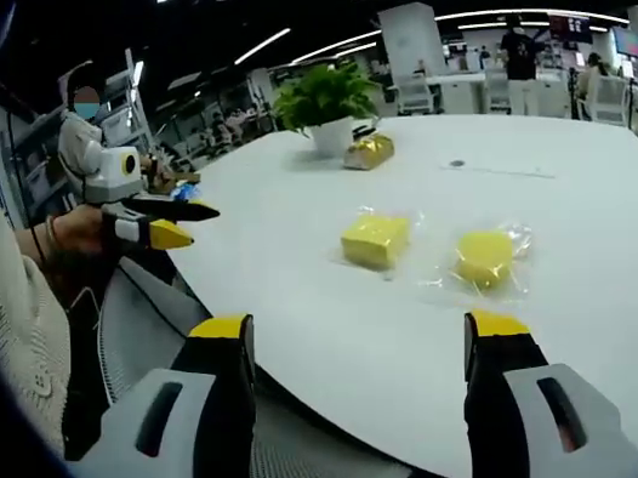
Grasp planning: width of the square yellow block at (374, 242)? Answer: 0.097 metres
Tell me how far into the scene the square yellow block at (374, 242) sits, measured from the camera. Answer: 0.359 metres
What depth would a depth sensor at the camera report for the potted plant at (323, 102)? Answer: 0.737 metres
